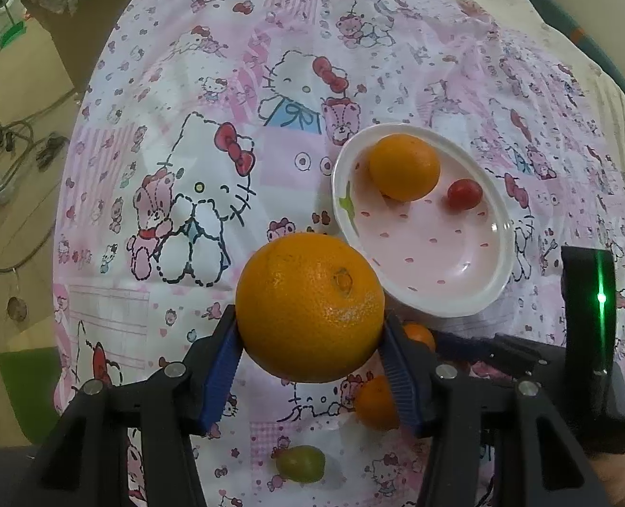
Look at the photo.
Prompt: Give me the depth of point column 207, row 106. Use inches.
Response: 8.4 inches

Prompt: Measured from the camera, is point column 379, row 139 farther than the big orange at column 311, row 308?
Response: Yes

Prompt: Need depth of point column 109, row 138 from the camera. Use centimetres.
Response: 22.2 centimetres

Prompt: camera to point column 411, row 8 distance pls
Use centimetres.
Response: 39.1 centimetres

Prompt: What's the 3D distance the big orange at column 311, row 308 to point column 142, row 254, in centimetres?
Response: 14.8 centimetres

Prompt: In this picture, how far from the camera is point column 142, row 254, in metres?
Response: 0.182 metres

